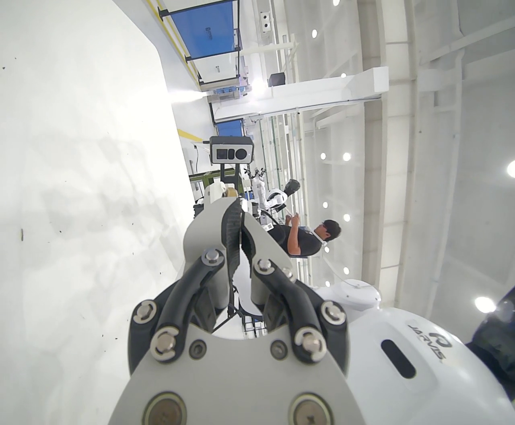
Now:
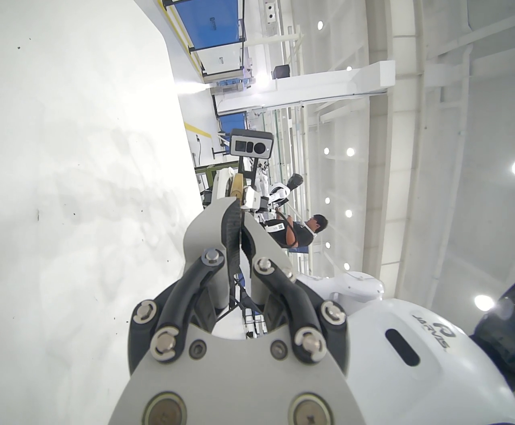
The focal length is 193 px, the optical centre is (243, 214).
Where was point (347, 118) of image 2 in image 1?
[342, 123]
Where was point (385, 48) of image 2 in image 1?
[378, 55]
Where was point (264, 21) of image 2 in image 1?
[259, 30]
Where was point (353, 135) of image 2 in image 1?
[349, 140]
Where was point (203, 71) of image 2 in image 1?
[200, 79]
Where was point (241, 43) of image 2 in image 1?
[237, 52]
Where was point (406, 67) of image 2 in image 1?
[399, 72]
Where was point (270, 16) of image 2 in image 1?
[265, 25]
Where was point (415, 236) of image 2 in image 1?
[413, 240]
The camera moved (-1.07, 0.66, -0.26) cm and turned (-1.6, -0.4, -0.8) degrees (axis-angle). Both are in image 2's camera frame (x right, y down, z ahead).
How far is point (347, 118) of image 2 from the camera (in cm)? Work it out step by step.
In image 1: (342, 123)
Lens distortion: small
Without the rotation = (342, 123) rotated by (1.6, 0.4, 0.8) degrees = (346, 117)
Parallax in x = 346 − 347 = -1 px, too small to triangulate
Depth by eye ≈ 399.6 cm
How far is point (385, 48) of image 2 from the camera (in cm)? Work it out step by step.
In image 1: (378, 55)
Lens distortion: too large to triangulate
Depth by eye ≈ 277.3 cm
